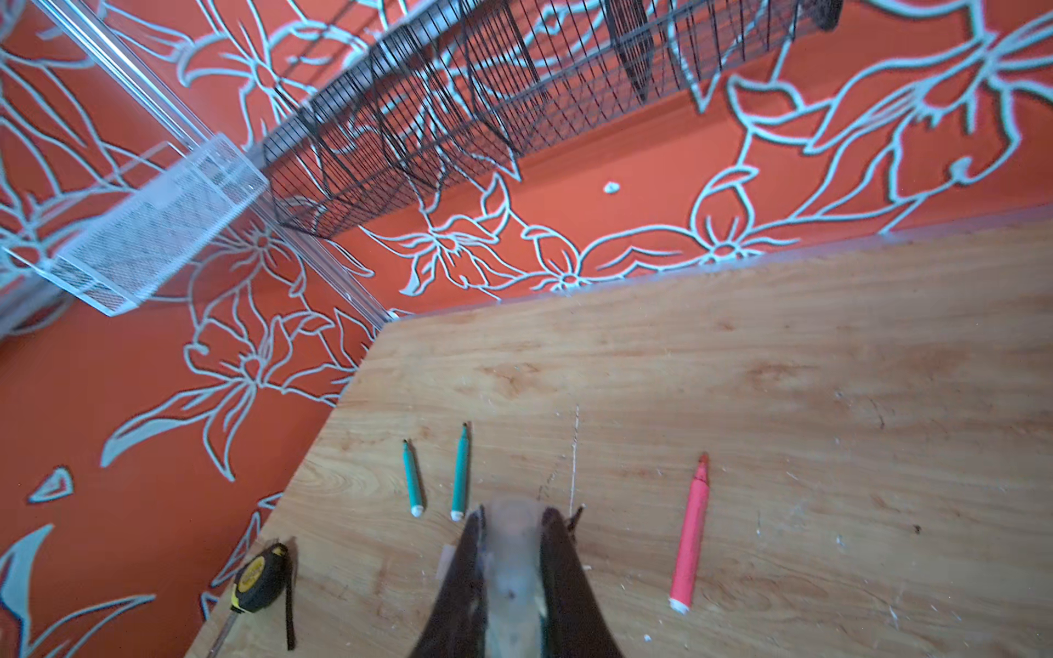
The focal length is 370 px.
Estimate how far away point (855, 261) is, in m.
0.401
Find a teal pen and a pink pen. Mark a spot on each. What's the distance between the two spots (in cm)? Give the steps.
Teal pen: at (407, 451), depth ≈ 55.3 cm
Pink pen: at (689, 551), depth ≈ 30.8 cm
Difference in the image plane ≈ 30.6 cm
Depth difference = 55.3 - 30.8 = 24.5 cm
Total distance = √(difference in the image plane² + depth difference²) = √(30.6² + 24.5²) = 39.2 cm
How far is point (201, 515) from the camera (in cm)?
60.2
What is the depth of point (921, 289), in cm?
35.4
